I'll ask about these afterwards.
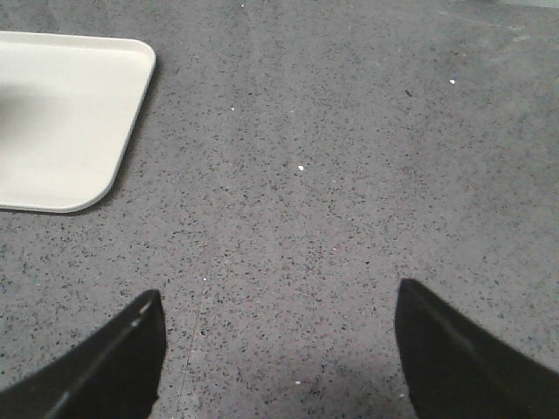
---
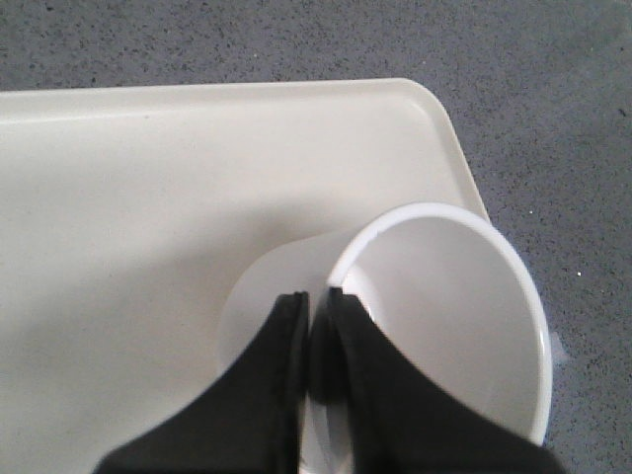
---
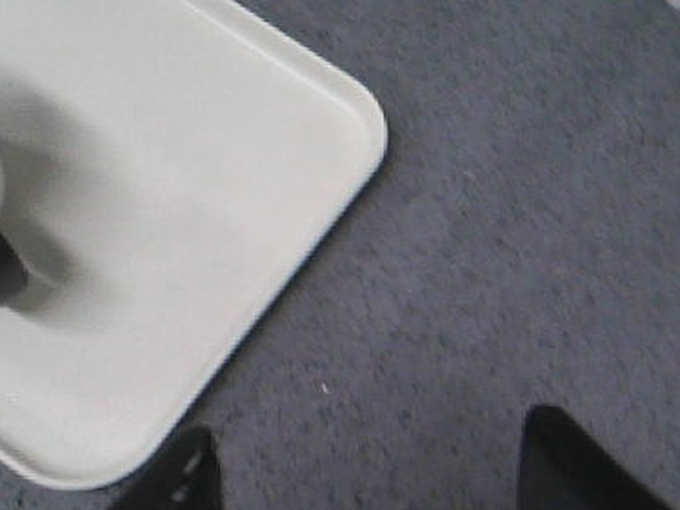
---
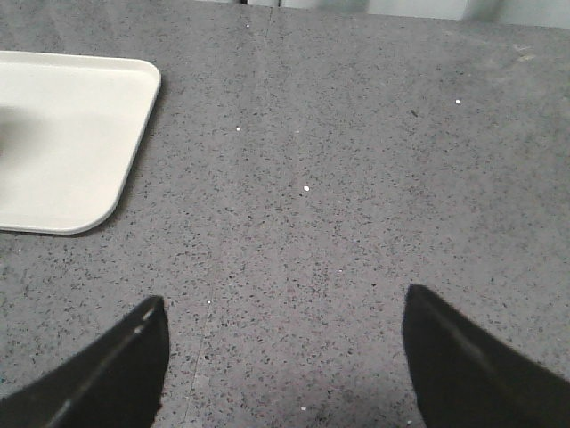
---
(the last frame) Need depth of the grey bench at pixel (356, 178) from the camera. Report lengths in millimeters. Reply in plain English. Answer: The estimated depth of the grey bench at pixel (356, 178) from the camera is 396 millimetres.
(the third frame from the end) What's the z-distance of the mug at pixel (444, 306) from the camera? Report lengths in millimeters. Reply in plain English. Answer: The camera is separated from the mug at pixel (444, 306) by 191 millimetres.
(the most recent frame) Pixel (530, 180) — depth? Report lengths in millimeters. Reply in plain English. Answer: The photo places pixel (530, 180) at a depth of 401 millimetres.
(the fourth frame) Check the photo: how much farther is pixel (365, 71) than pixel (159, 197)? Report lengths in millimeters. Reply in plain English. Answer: Pixel (365, 71) is farther from the camera than pixel (159, 197) by 118 millimetres.
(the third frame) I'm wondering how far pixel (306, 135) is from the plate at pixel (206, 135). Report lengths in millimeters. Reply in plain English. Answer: From the plate at pixel (206, 135) to pixel (306, 135) it is 45 millimetres.
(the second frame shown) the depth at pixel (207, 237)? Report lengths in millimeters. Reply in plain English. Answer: The distance from the camera to pixel (207, 237) is 242 millimetres.
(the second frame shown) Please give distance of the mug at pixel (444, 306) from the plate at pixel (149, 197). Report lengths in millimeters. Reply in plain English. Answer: The mug at pixel (444, 306) and the plate at pixel (149, 197) sit about 145 millimetres from each other.
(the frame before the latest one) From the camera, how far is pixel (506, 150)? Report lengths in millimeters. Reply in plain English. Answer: Along the camera's viewing axis, pixel (506, 150) is 426 millimetres out.
